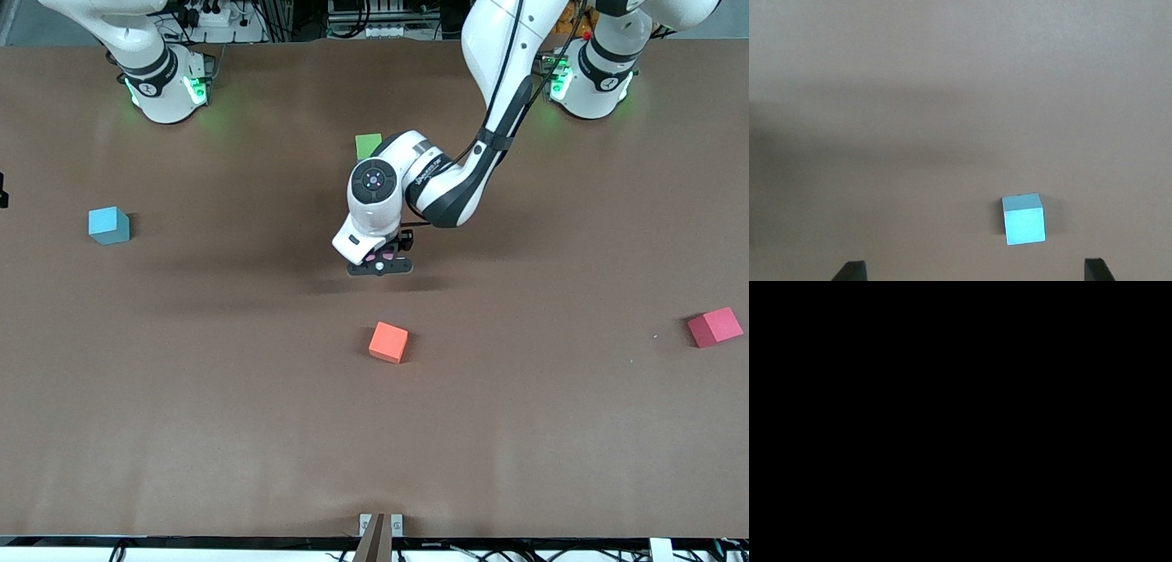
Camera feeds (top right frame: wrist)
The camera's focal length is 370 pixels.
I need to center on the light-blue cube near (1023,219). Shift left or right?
right
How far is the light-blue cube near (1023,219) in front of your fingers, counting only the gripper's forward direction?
40.9 cm
